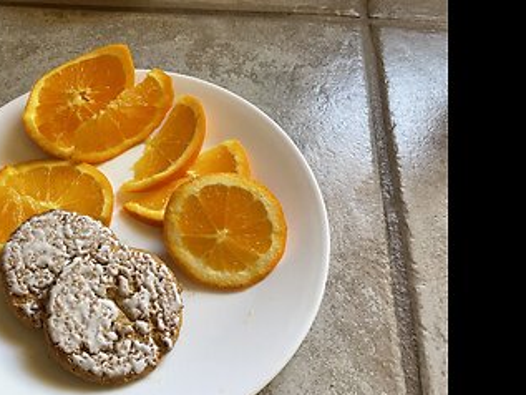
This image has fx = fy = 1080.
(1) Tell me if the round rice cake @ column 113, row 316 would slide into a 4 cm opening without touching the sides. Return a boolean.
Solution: False
